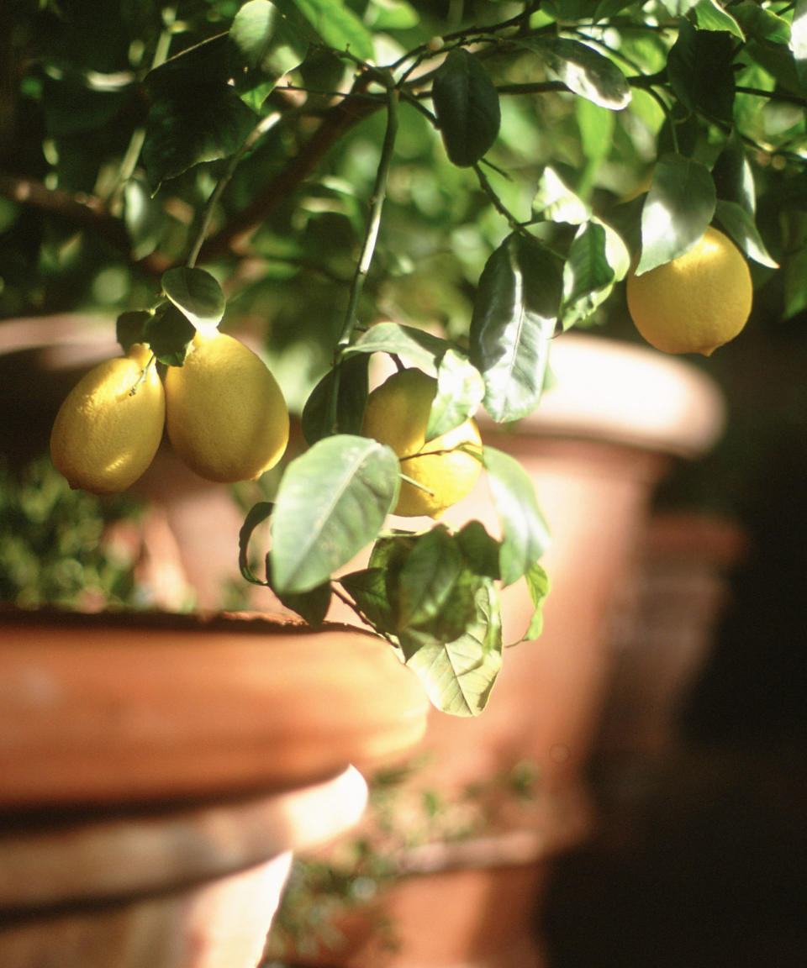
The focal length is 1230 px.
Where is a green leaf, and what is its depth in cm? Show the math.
Position in the image: (515, 324)
Edges: (506, 419), (523, 237)
Size in pixels = √((523 - 506)² + (419 - 237)²) = 183 px
Real size ≈ 9.4 cm
Depth = focal length × real size / size in pixels = 1230 × 9.4 / 183 = 63.2 cm
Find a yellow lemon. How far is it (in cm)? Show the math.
Position in the image: (110, 423)
Edges: (80, 487), (147, 348)
Size in pixels = √((147 - 80)² + (487 - 348)²) = 154 px
Real size ≈ 8.3 cm
Depth = focal length × real size / size in pixels = 1230 × 8.3 / 154 = 66.3 cm
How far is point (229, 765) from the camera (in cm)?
60.7
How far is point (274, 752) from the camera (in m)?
0.61
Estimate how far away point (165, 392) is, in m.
0.69
